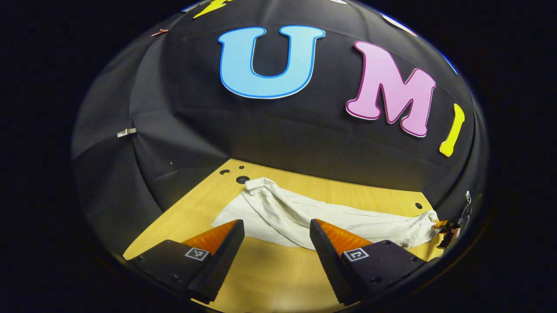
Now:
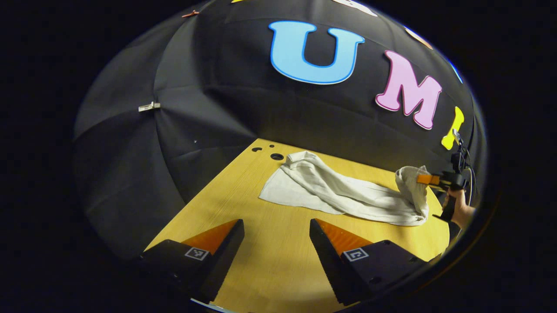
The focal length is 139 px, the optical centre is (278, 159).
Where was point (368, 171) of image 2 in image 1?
[349, 191]
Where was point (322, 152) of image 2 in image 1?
[295, 172]
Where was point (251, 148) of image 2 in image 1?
[219, 171]
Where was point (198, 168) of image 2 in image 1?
[177, 187]
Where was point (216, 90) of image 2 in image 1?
[182, 113]
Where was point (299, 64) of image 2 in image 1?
[248, 78]
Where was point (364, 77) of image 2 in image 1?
[329, 81]
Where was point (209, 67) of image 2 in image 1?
[174, 90]
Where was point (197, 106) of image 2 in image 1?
[168, 129]
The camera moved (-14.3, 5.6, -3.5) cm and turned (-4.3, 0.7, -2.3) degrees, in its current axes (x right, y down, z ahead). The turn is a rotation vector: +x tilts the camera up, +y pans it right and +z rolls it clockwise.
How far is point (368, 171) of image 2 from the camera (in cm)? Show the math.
Same point in image 1: (349, 191)
Lens distortion: too large to triangulate
Estimated depth: about 54.5 cm
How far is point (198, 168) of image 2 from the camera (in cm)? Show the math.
Same point in image 1: (177, 187)
Lens distortion: too large to triangulate
Estimated depth: about 62.5 cm
